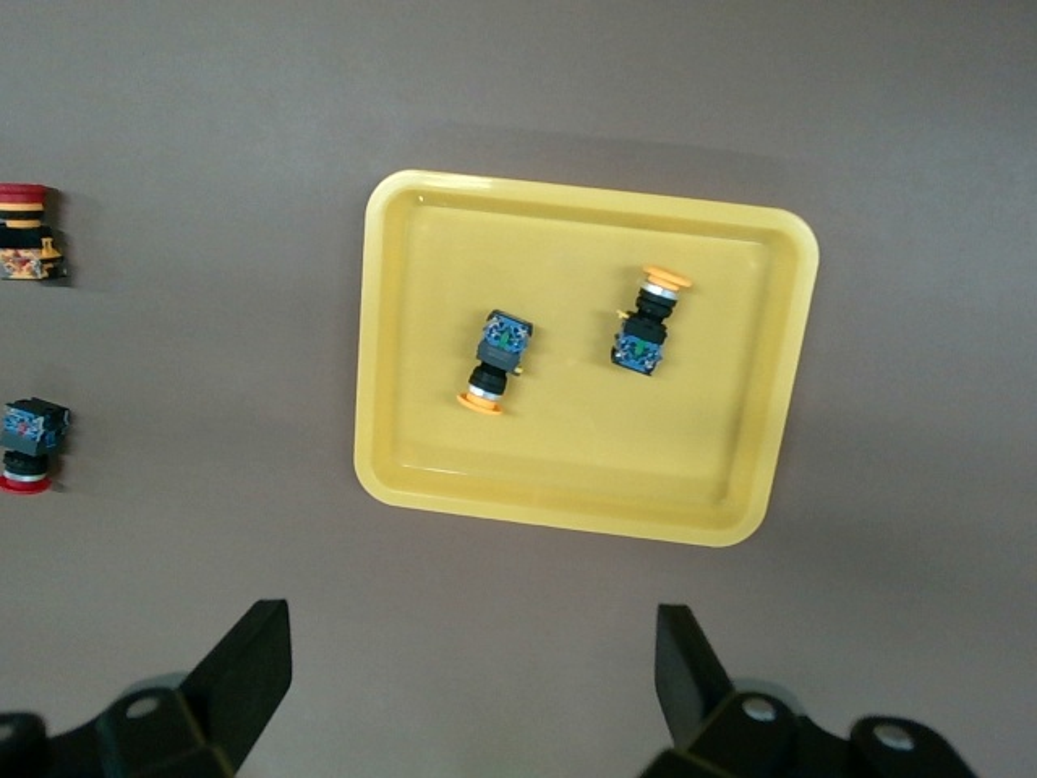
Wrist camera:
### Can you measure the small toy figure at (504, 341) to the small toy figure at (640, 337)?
10.2 centimetres.

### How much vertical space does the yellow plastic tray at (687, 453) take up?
3.0 centimetres.

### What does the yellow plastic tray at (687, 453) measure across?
32.9 centimetres.

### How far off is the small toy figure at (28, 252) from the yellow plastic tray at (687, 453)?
55.6 centimetres.

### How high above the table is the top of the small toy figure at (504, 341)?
3.3 centimetres.

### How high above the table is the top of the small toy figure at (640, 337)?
3.5 centimetres.

